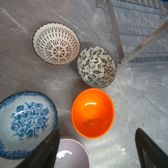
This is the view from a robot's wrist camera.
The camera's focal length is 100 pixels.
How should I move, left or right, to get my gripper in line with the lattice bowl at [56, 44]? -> left
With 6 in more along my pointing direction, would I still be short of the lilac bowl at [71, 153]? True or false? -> false
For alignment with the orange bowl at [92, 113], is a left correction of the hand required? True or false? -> true
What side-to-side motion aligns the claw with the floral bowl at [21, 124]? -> 7.0 in left.
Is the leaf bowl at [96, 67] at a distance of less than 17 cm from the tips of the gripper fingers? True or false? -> false
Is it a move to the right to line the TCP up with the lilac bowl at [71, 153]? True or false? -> false
